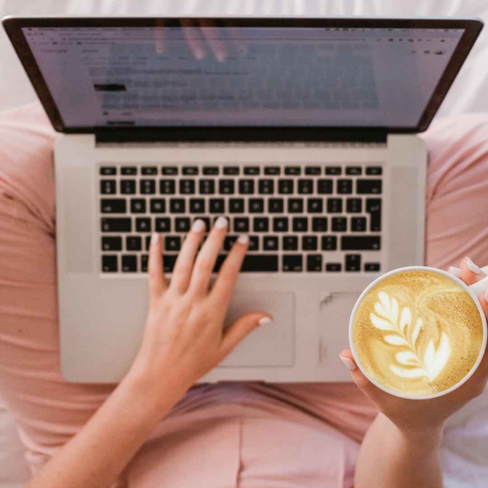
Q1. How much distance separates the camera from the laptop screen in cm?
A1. 68.0 centimeters, roughly.

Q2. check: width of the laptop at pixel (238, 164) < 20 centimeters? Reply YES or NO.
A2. NO

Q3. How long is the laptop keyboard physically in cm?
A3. around 26.5 centimeters

